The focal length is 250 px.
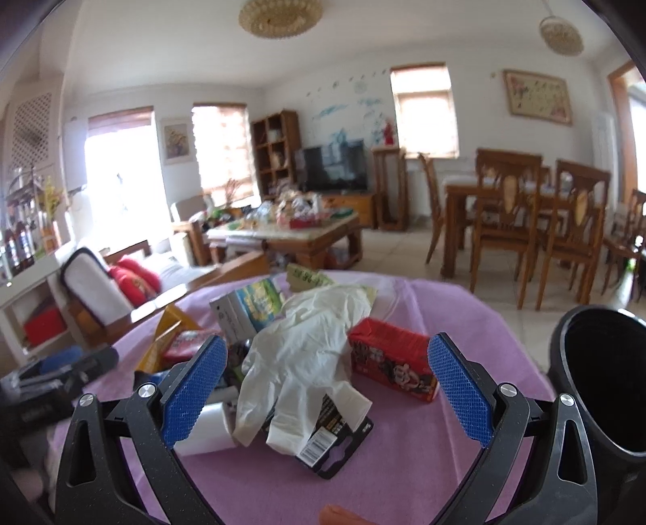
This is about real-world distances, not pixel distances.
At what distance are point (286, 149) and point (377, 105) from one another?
1669 millimetres

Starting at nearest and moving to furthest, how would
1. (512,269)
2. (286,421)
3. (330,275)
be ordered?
(286,421)
(330,275)
(512,269)

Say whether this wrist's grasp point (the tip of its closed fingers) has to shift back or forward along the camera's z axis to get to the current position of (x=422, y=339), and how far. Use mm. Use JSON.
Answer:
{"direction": "forward", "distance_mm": 44}

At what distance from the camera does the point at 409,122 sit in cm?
297.9

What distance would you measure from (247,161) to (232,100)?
124.4 cm

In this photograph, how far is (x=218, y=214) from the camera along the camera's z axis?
10.545 feet

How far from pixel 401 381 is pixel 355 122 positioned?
13.054 ft

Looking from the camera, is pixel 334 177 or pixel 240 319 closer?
pixel 240 319

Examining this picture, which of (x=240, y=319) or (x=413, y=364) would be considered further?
(x=240, y=319)

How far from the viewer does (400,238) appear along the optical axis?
2.92 meters

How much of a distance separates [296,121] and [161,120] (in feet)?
7.46

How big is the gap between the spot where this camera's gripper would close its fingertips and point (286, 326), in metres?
0.07

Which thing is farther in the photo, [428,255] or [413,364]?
[428,255]

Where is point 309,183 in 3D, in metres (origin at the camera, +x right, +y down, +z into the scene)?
(-0.229, -1.392, 3.878)

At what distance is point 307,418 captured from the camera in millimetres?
140

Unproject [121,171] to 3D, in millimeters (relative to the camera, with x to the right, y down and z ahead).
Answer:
(-2707, -1335, 2352)

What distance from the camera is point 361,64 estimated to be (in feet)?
9.37

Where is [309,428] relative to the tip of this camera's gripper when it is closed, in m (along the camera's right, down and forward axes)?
(-0.010, 0.063, 0.007)

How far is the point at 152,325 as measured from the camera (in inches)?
13.69

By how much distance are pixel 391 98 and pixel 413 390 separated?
3862 mm

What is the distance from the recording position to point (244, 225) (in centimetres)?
239.4

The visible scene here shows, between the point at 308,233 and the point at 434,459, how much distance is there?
181.6cm

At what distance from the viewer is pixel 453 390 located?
7.8 centimetres

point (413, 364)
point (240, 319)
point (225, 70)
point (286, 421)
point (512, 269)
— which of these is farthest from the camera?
point (225, 70)

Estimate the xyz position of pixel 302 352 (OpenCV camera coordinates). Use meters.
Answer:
(-0.015, 0.058, 0.171)

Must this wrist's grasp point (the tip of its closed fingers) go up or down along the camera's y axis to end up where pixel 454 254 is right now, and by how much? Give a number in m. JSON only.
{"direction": "up", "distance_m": 0.164}

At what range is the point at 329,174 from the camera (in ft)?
11.92
